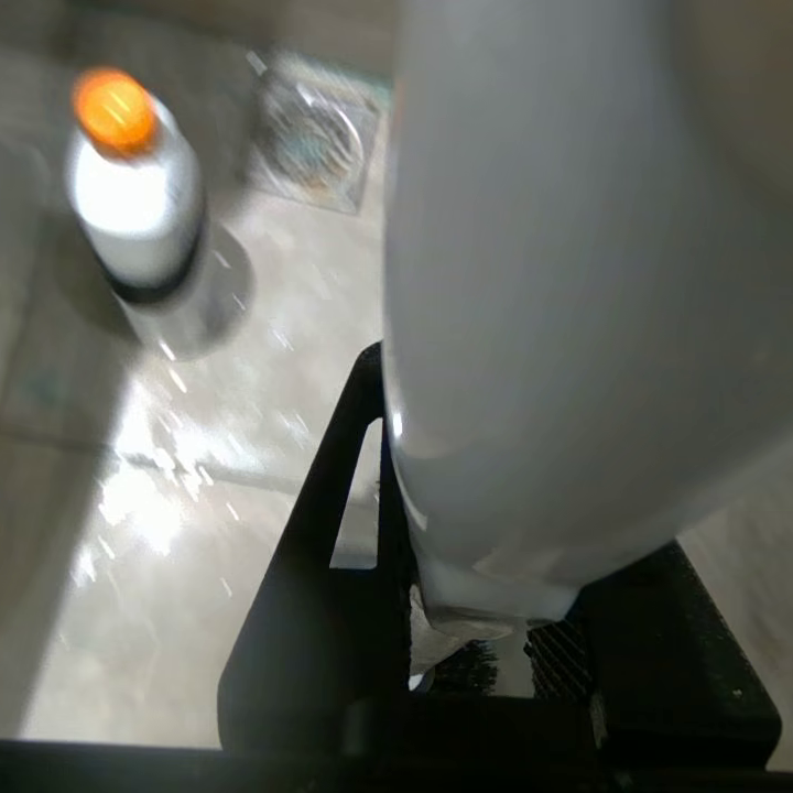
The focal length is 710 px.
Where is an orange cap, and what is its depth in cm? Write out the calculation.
Location: (113, 108)
Endpoints: (81, 125), (149, 98)
Apparent size = sqrt((149 - 81)^2 + (125 - 98)^2) = 73 px
Actual size: about 3.0 cm
Distance = focal length * actual size / apparent size = 710 * 3.0 / 73 = 29.2 cm
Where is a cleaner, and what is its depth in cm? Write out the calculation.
Location: (133, 169)
Endpoints: (81, 226), (198, 169)
Apparent size = sqrt((198 - 81)^2 + (226 - 169)^2) = 130 px
Actual size: about 6.2 cm
Distance = focal length * actual size / apparent size = 710 * 6.2 / 130 = 33.9 cm
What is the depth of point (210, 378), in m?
0.548
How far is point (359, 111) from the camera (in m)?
0.612
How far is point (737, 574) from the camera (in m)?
0.596
